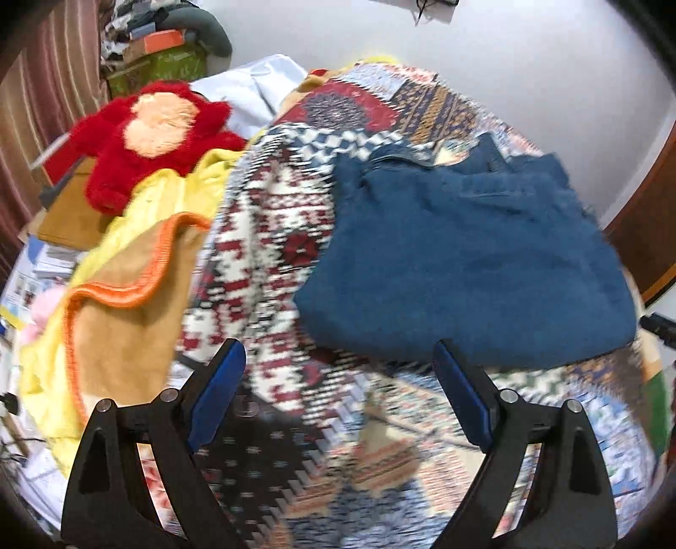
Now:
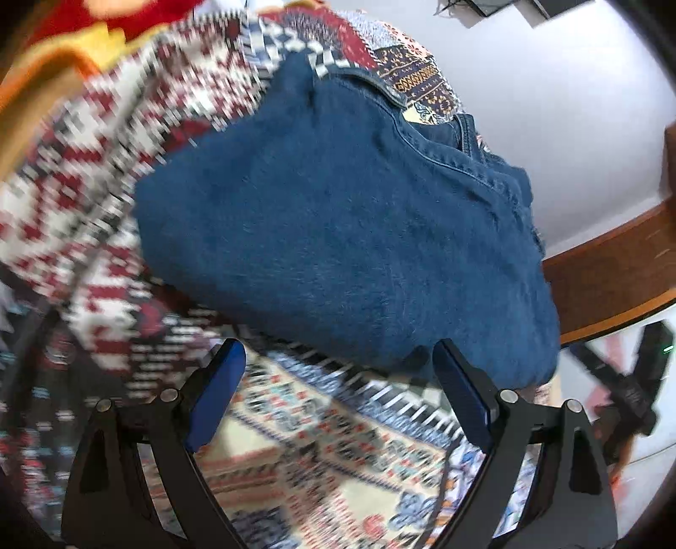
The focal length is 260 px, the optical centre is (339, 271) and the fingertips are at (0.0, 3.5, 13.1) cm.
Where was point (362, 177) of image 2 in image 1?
[425, 239]
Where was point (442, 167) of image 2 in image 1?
[481, 198]
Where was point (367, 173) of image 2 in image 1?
[428, 234]
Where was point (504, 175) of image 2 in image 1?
[534, 175]
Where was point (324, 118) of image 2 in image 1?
[384, 203]
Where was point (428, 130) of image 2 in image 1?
[461, 167]
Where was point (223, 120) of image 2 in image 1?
[314, 227]
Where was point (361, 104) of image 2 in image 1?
[405, 179]
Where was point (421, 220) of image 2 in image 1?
[477, 254]
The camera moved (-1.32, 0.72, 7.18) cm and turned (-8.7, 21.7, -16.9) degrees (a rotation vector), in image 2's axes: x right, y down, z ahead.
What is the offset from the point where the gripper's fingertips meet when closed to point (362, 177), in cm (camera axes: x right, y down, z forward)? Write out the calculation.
Match in image 1: (425, 239)
Lens distortion: too large to triangulate
Estimated depth ≈ 14.6 cm
Right of the camera ≈ 1.3 cm
Down from the camera ≈ -5.6 cm
From the fingertips = (right, down, depth) - fingertips = (1.3, -5.6, 14.6) - (0.0, 3.5, 13.1) = (1.3, -9.1, 1.5) cm
Would closing now pinch that exact spot? no
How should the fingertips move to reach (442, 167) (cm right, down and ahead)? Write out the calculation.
Match in image 1: (481, 198)
Lens distortion: too large to triangulate
Estimated depth ≈ 20.0 cm
Right of the camera ≈ 8.9 cm
Down from the camera ≈ -9.1 cm
From the fingertips = (right, down, depth) - fingertips = (8.9, -9.1, 20.0) - (0.0, 3.5, 13.1) = (8.9, -12.6, 6.9) cm
Would closing now pinch that exact spot? no
